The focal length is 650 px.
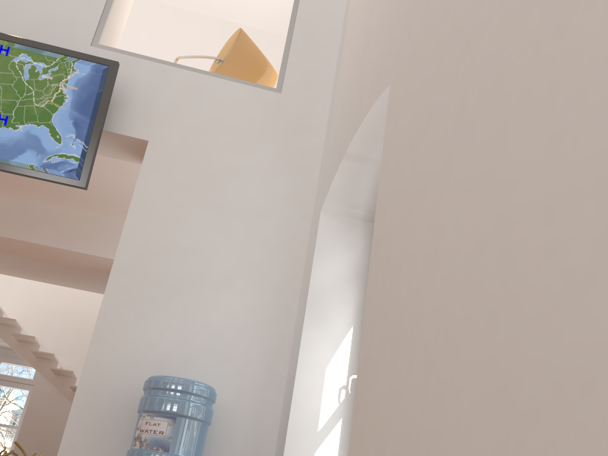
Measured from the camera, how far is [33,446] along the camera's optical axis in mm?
9140

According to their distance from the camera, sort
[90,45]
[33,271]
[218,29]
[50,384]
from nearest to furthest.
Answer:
[90,45] → [218,29] → [33,271] → [50,384]

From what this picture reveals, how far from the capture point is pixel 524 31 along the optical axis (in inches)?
56.2

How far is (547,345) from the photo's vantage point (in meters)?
1.05

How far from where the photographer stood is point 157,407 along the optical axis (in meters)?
3.17

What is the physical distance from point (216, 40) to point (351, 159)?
170cm

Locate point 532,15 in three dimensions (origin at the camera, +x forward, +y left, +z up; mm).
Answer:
(1403, -495, 460)

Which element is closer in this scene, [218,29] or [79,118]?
[79,118]

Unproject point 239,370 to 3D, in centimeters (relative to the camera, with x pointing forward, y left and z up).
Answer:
(374, 37, -81)

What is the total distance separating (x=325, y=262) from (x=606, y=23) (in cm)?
276

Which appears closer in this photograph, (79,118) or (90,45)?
(79,118)

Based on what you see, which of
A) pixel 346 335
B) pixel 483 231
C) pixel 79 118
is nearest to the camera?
pixel 483 231

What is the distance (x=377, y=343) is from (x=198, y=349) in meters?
1.91

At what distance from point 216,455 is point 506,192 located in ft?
8.90

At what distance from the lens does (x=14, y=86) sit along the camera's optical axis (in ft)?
12.9

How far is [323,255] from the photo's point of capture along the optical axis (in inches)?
149

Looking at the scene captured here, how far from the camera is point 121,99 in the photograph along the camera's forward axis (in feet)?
14.0

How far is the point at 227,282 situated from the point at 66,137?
1298 mm

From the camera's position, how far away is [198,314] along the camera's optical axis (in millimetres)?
3814

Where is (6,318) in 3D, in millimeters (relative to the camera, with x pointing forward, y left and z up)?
(8650, 3916, -1195)

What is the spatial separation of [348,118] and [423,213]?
186cm

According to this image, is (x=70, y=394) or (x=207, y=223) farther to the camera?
(x=70, y=394)

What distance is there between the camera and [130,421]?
352 cm
